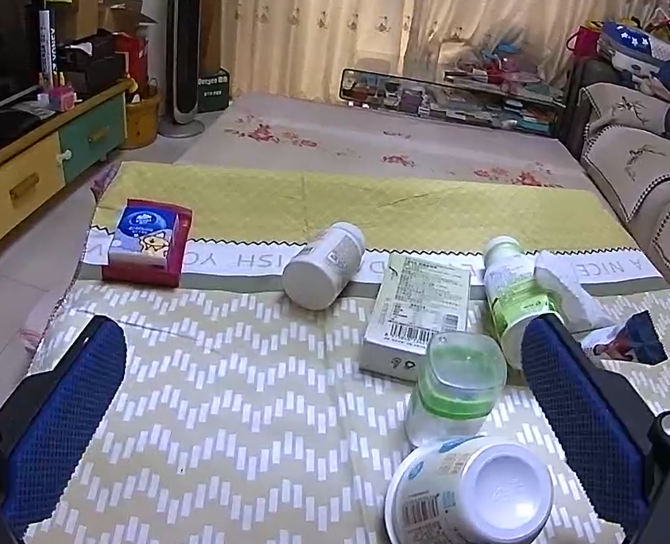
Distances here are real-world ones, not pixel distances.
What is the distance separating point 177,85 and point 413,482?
2.519 metres

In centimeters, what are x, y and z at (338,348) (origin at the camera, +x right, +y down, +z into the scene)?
(0.3, 5.9, 37.5)

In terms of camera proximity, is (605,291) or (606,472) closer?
(606,472)

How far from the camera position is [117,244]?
39.2 centimetres

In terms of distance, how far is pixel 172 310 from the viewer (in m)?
0.380

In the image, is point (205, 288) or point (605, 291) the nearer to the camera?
point (205, 288)

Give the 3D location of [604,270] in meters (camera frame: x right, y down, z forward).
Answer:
(0.305, 0.009, 0.494)

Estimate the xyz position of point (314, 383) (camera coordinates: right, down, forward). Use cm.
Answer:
(-1.4, 8.1, 34.5)

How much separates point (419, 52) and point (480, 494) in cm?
298.4

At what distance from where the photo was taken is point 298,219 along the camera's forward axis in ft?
1.655

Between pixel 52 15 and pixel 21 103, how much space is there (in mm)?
393

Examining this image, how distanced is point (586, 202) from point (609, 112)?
1774 mm

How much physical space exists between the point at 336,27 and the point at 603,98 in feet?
5.316

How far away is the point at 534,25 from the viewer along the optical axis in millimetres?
2522

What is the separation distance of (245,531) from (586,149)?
2.328m

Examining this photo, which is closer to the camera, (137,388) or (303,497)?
(303,497)

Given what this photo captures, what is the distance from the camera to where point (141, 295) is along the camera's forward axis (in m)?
0.387

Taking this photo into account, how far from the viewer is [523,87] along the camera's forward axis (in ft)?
8.283

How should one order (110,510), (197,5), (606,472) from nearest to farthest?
1. (606,472)
2. (110,510)
3. (197,5)

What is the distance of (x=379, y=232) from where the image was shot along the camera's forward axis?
1.676 feet

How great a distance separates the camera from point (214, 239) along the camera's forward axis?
46.6 centimetres

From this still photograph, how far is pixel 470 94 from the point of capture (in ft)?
8.451

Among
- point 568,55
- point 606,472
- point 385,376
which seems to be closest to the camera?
point 606,472
